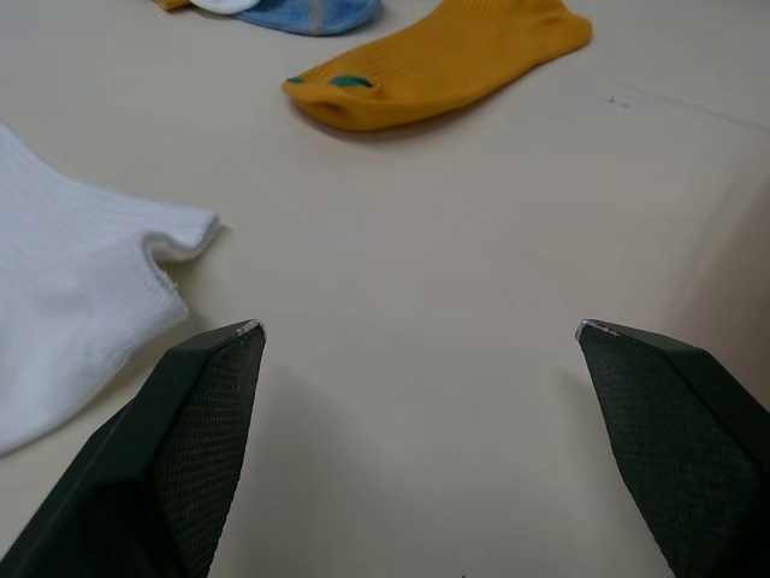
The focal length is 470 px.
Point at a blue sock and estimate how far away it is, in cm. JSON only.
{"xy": [297, 17], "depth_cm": 26.5}
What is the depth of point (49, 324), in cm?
12.2
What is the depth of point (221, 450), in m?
0.075
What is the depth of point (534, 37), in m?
0.259
